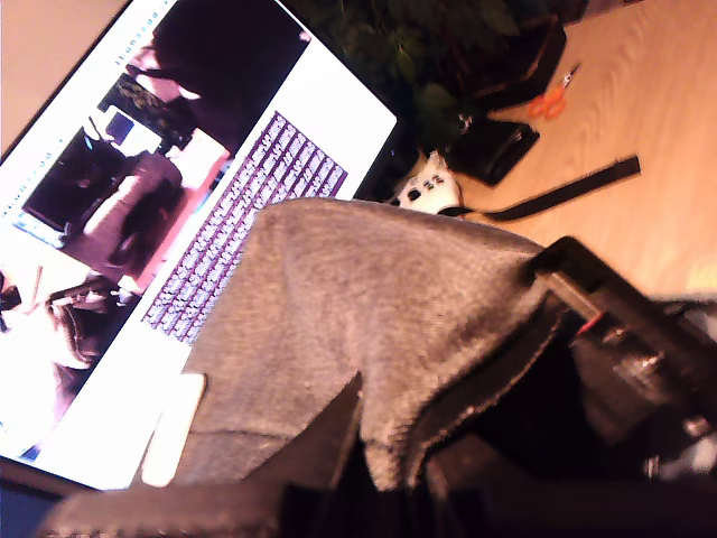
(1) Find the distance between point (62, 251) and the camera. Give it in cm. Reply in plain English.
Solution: In camera coordinates, point (62, 251) has a depth of 47.4 cm.
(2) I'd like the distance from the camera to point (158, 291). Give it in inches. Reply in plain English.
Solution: From where the picture was taken, point (158, 291) is about 20.5 in away.
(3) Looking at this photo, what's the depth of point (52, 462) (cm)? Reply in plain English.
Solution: The camera is separated from point (52, 462) by 48.0 cm.
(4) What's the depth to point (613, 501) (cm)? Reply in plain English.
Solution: Point (613, 501) sits 5.4 cm from the camera.
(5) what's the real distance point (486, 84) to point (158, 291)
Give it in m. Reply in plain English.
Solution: The vector from point (486, 84) to point (158, 291) has a length of 0.526 m.
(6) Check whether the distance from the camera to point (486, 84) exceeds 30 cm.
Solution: Yes
